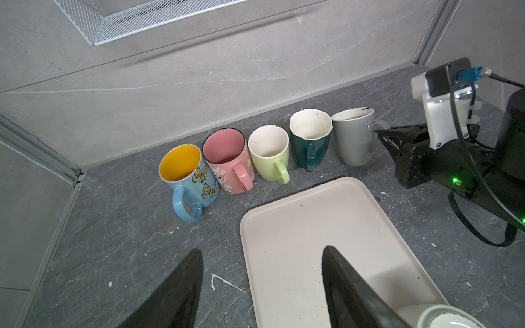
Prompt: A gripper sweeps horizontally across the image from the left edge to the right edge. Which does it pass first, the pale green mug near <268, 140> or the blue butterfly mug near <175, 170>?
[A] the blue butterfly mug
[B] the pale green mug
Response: A

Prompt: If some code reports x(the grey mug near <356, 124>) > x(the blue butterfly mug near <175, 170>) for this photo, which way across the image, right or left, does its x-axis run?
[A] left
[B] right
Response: B

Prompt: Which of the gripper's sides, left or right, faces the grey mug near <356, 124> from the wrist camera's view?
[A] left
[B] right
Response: B

